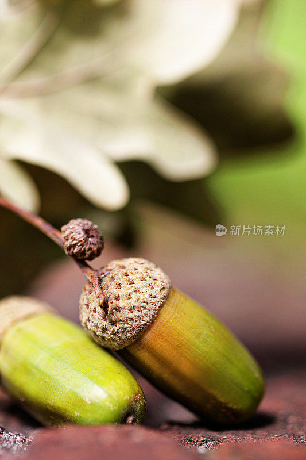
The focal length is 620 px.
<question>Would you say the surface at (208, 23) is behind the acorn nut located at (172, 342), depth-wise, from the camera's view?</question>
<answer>yes</answer>
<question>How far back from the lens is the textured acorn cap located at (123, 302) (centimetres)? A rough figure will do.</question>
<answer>I'd say 9 cm.</answer>
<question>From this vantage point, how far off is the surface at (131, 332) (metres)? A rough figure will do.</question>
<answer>Close to 0.09 m.</answer>
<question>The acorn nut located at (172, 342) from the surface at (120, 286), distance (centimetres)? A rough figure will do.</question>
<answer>About 1 cm, straight-line.</answer>
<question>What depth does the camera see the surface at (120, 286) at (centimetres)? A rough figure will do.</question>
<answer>Depth: 9 cm.</answer>
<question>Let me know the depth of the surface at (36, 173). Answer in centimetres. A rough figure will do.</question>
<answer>I'd estimate 13 cm.</answer>
